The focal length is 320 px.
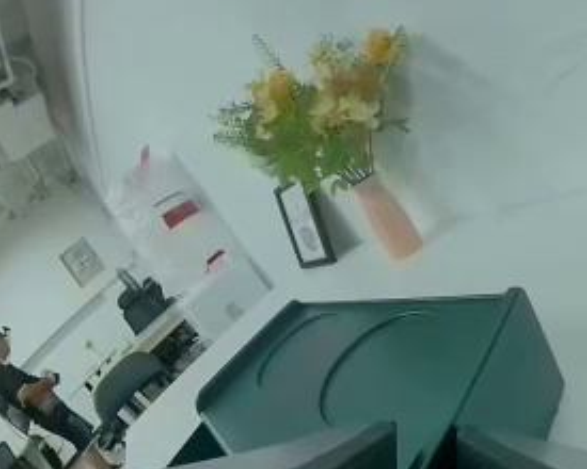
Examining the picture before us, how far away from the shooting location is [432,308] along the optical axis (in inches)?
6.14

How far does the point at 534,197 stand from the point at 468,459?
37.5 centimetres

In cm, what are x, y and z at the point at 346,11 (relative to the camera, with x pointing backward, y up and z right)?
(-41.1, 31.1, 5.2)

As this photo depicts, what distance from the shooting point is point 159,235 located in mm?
1211

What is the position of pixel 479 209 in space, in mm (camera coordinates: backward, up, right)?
(-408, 40, 259)

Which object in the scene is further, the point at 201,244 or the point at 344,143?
the point at 201,244

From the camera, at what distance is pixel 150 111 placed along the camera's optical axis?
48.42 inches

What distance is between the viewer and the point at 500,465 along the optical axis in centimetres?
6.0

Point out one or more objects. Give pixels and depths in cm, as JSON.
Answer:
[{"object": "box", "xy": [381, 354], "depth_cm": 15.3}]

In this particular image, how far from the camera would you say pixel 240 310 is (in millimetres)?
1224

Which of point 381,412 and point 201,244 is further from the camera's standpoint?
point 201,244

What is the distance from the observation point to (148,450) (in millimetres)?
489

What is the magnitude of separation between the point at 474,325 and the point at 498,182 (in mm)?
321

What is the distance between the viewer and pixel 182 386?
0.644 meters

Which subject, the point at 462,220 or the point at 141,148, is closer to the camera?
the point at 462,220

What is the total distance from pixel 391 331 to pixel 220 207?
109.5 centimetres

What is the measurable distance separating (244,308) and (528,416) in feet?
3.857

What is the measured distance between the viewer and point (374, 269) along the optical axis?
505 mm
